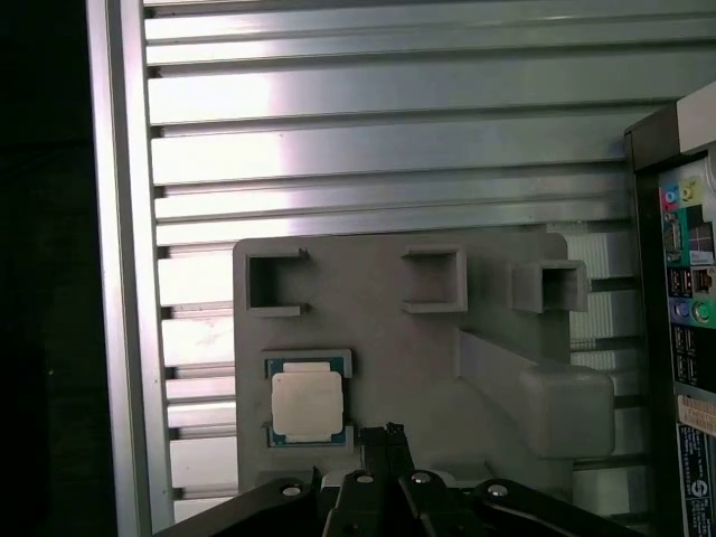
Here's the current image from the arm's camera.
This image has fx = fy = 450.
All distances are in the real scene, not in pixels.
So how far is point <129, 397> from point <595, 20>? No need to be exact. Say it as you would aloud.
Four hundred one millimetres.

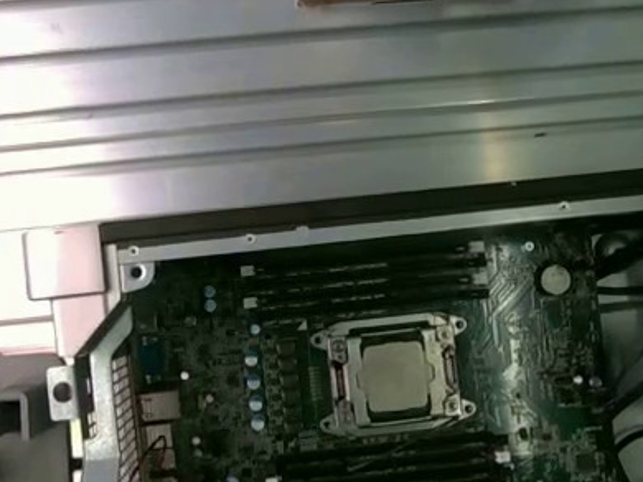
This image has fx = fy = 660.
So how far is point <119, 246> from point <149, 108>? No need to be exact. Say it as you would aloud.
Two hundred five millimetres.

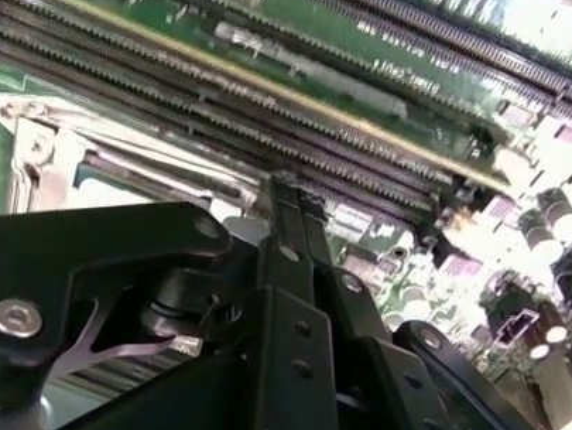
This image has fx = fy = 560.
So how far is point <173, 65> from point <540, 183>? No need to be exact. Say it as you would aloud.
One hundred five millimetres.

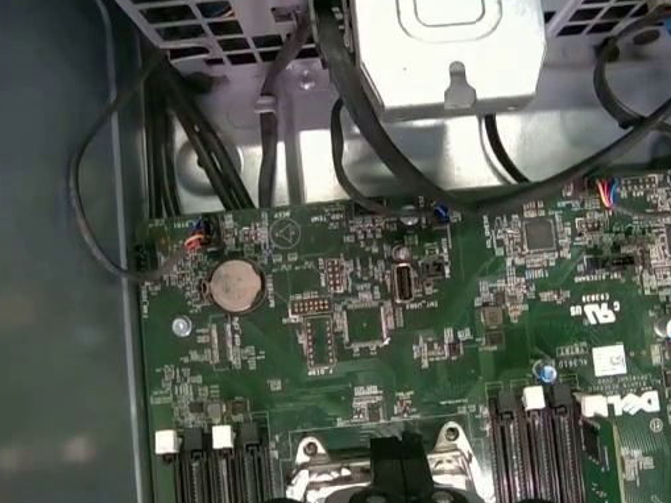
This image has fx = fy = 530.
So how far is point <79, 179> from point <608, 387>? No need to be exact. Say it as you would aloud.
Two hundred twelve millimetres.

